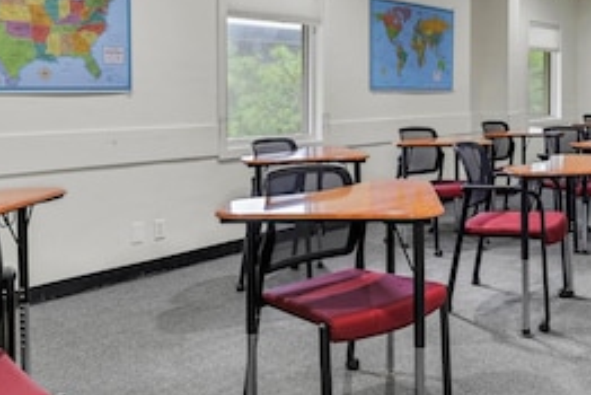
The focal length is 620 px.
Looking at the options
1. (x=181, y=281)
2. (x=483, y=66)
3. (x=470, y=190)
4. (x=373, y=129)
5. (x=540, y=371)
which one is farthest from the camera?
(x=483, y=66)

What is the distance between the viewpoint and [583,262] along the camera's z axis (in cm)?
438

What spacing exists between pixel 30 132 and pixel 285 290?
2339 mm

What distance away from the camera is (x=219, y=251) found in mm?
4964

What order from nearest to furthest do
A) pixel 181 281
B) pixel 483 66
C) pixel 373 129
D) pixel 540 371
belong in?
pixel 540 371 → pixel 181 281 → pixel 373 129 → pixel 483 66

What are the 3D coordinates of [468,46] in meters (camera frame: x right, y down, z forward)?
(2.07, -1.80, 7.06)

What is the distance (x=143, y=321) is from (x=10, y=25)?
1.89 m

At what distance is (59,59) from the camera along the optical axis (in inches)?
158

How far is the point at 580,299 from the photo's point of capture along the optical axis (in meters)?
3.65

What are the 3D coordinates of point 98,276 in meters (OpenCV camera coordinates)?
(-1.24, 0.47, 4.34)

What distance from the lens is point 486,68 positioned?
7.18m

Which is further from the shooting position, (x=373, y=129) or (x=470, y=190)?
(x=373, y=129)

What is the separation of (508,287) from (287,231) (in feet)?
6.97

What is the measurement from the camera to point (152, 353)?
3.25 meters

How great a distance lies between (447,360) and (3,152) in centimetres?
282

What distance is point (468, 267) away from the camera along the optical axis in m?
4.37

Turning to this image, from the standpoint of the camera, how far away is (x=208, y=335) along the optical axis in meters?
3.45

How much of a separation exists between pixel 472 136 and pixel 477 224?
12.7 ft

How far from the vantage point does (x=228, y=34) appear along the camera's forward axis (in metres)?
4.92

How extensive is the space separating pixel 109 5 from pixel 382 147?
299cm

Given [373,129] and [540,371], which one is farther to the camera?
[373,129]

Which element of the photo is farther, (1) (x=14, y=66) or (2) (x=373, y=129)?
(2) (x=373, y=129)

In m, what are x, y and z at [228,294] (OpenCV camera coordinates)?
(-0.38, 0.57, 4.10)
